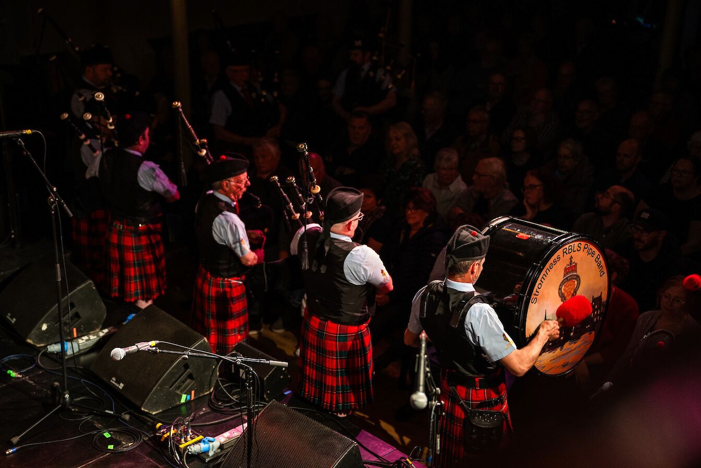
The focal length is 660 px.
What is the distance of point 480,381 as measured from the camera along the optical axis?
120 inches

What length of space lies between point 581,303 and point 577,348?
0.29 meters

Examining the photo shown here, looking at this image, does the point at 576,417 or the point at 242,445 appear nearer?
the point at 576,417

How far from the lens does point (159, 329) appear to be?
12.7ft

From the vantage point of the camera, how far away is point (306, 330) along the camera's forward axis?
151 inches

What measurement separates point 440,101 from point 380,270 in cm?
291

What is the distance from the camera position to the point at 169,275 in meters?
6.26

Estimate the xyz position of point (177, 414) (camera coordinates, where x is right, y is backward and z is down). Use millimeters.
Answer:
(-971, -3729, 1012)

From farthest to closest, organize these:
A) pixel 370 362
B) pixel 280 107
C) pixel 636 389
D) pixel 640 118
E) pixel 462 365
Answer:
pixel 280 107 > pixel 640 118 > pixel 370 362 > pixel 462 365 > pixel 636 389

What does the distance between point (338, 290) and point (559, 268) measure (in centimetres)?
114

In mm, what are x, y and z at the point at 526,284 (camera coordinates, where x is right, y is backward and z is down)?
(789, -2986, 229)

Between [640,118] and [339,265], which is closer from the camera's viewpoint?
[339,265]

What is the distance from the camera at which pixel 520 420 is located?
3496 mm

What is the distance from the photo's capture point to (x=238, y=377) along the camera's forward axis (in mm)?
3914

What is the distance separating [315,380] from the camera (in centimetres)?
382

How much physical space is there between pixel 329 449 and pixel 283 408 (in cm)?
35

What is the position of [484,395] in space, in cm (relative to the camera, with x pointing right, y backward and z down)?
(62, -305, 74)

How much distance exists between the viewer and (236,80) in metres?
6.38

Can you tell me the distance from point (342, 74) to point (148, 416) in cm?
412

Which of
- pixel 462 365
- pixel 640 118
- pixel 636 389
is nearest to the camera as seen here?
pixel 636 389

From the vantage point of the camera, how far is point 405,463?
3129mm

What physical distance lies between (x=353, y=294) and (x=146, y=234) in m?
2.26
